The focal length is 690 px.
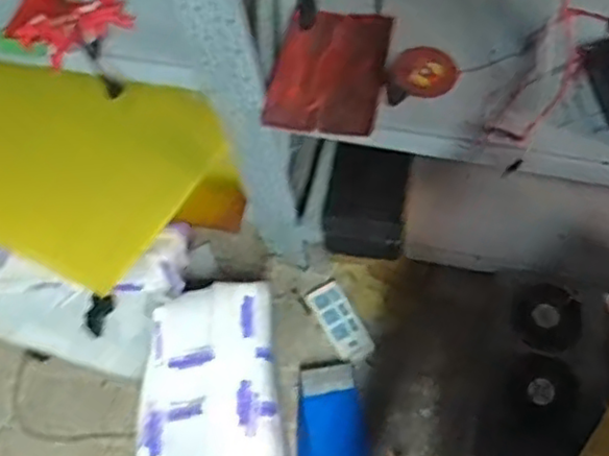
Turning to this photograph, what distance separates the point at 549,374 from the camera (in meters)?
1.084

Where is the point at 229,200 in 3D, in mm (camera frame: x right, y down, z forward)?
(-155, -60, 1501)

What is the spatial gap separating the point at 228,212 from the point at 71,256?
1.084 feet

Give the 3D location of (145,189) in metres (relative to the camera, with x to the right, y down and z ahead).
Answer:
(-0.326, -0.083, 1.480)

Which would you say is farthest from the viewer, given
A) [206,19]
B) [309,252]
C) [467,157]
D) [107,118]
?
[309,252]

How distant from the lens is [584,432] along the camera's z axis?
1.072m

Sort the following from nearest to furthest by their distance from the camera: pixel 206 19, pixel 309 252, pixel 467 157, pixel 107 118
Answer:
pixel 206 19 < pixel 467 157 < pixel 107 118 < pixel 309 252

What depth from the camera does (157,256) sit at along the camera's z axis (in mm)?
1373

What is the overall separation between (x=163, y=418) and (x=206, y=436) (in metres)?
0.082

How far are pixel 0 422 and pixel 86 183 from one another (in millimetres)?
558

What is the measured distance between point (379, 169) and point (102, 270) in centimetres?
65.1

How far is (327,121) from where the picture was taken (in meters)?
1.069

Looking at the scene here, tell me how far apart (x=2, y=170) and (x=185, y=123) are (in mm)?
356

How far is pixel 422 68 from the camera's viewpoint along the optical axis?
3.556 ft

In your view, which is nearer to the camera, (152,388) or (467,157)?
(467,157)

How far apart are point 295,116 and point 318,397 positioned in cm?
62.8

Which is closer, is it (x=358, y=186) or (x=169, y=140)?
(x=358, y=186)

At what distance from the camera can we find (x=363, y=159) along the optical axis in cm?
121.4

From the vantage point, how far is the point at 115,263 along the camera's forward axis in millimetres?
1512

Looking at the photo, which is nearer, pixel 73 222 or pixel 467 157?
pixel 467 157

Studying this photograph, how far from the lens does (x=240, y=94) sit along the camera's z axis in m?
1.079

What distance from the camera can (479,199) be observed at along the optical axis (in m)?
1.305

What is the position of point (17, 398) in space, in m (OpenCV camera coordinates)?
(-0.607, 0.359, 1.584)
